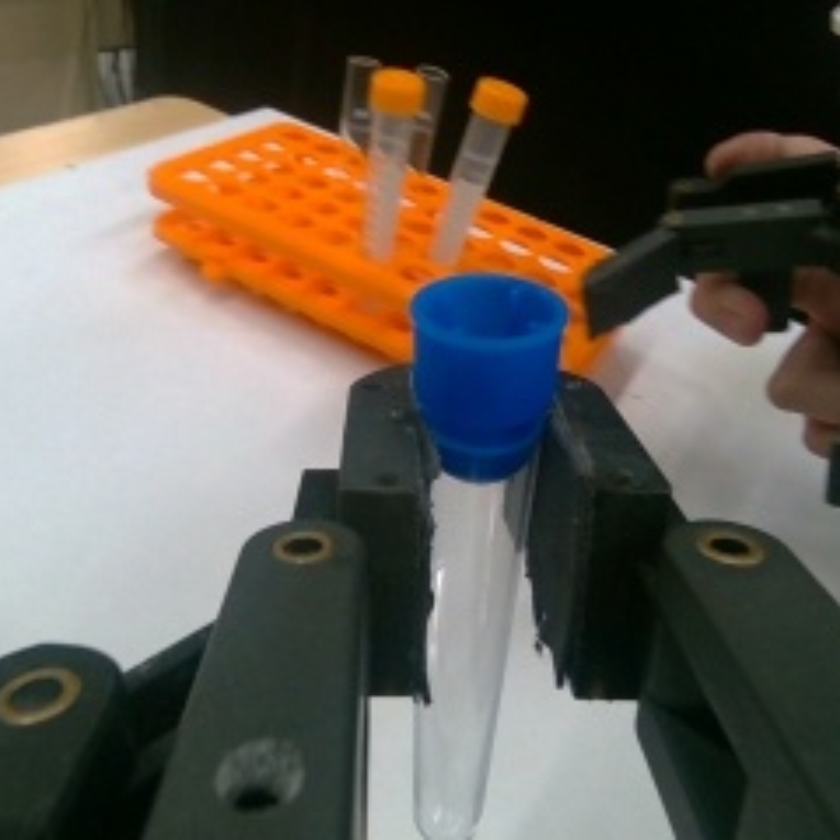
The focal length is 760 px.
(1) Assuming the blue cap at (488,316) and the orange-capped tube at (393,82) were identical in real size, which would cover fewer pixels, the orange-capped tube or the blue cap at (488,316)?
Solution: The orange-capped tube
(2) If you ran a tape measure from the lens to each object, which of the orange-capped tube or the blue cap at (488,316) would give the smaller reading?
Solution: The blue cap
(3) Reading the image from its top edge downward, does the blue cap at (488,316) come after the orange-capped tube?
Solution: Yes
(4) With pixel x increasing to the right, is the orange rack at (264,190)'s x-coordinate minus the image centre's x positive or negative?
Solution: Negative
